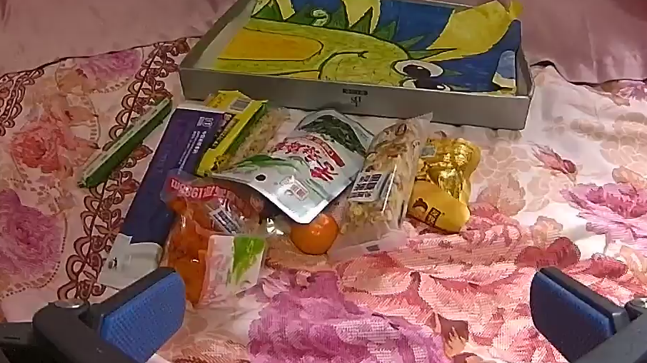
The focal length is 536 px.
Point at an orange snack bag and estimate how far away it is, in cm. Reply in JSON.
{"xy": [202, 245], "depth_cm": 31.5}
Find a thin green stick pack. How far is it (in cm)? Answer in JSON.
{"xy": [127, 145], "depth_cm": 45.8}
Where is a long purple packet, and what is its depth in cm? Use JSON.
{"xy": [162, 169], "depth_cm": 39.9}
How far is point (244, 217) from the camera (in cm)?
38.0
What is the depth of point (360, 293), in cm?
34.9
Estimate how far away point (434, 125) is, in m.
0.512
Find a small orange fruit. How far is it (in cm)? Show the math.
Location: (316, 234)
Opposite edges: (293, 245), (339, 228)
Apparent size = sqrt((339 - 293)^2 + (245 - 228)^2) = 49 px
True size ≈ 3.5 cm
Distance = focal length * true size / apparent size = 536 * 3.5 / 49 = 38.3 cm
